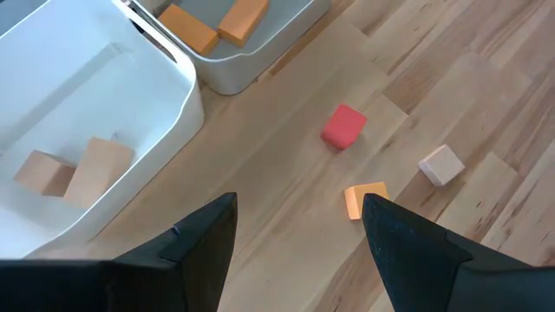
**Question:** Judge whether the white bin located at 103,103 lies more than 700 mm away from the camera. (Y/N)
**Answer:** N

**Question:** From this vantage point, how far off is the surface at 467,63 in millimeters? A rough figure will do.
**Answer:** 322 mm

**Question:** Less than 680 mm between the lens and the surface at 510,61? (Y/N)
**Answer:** Y

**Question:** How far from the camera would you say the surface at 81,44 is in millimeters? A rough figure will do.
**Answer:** 264 mm

